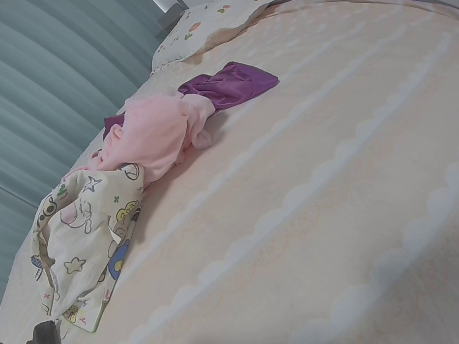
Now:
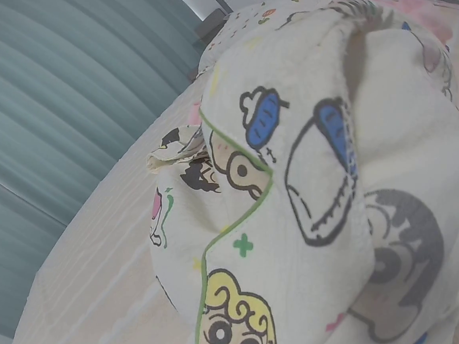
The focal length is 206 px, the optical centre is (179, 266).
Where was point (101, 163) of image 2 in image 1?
[69, 151]
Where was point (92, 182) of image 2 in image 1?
[62, 169]
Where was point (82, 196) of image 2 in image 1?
[54, 182]
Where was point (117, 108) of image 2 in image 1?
[81, 101]
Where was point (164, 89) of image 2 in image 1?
[125, 82]
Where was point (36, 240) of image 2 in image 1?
[15, 223]
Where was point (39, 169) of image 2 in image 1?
[13, 160]
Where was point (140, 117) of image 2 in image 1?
[103, 108]
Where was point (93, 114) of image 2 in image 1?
[59, 108]
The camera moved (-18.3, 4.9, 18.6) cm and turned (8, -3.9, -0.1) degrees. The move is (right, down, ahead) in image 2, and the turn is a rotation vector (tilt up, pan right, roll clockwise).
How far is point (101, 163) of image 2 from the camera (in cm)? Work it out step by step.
Same point in image 1: (69, 151)
Lens distortion: too large to triangulate
Estimated depth ≈ 123.9 cm
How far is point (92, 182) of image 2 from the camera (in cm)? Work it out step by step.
Same point in image 1: (62, 169)
Lens distortion: too large to triangulate
Estimated depth ≈ 129.3 cm
